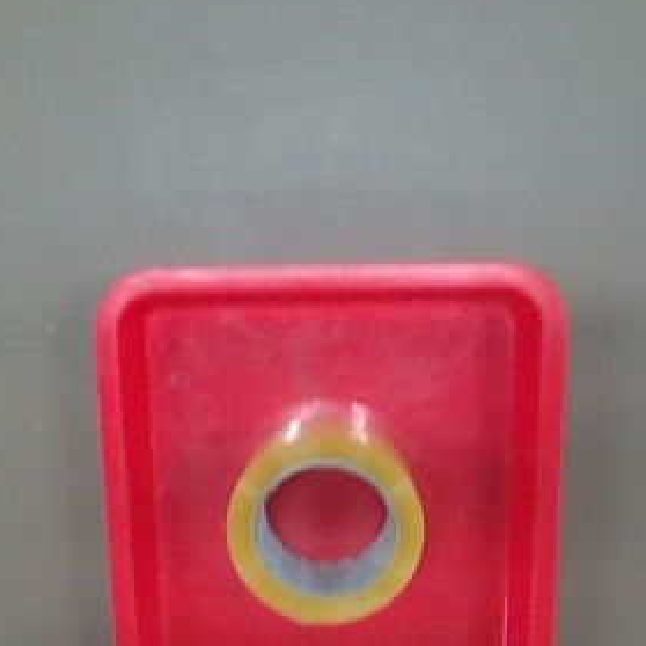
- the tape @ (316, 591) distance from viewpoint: 51.6 centimetres.
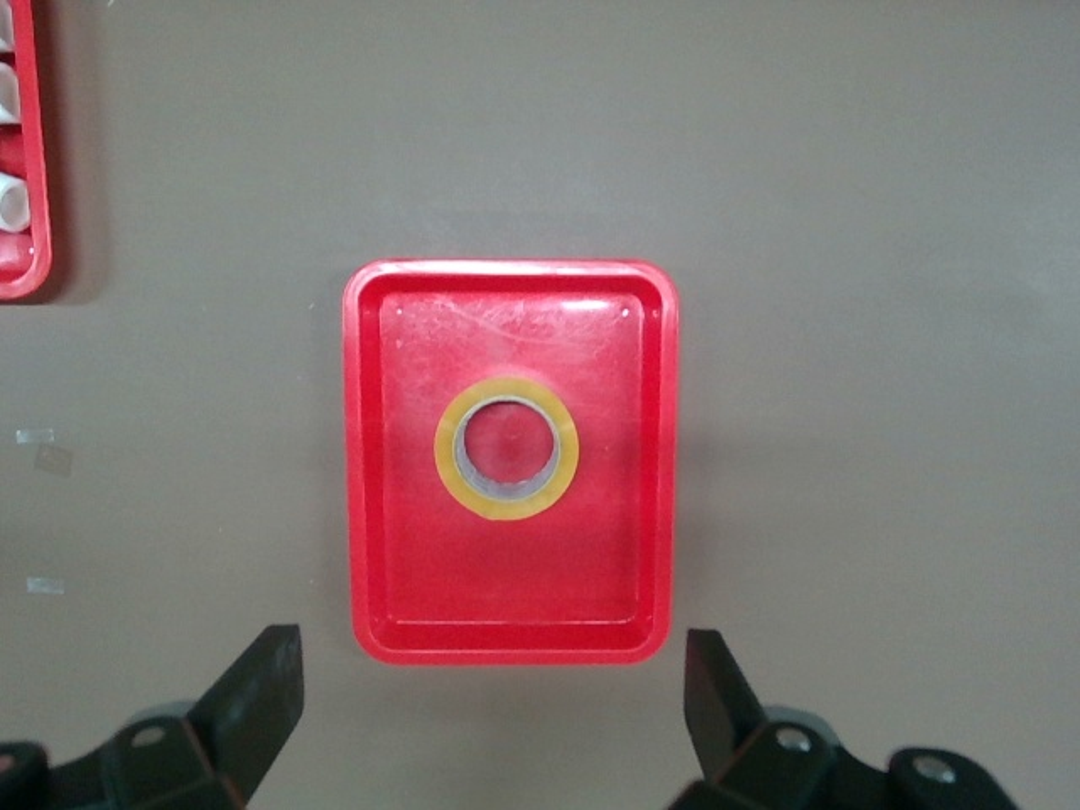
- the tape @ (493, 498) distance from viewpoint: 50.5 centimetres.
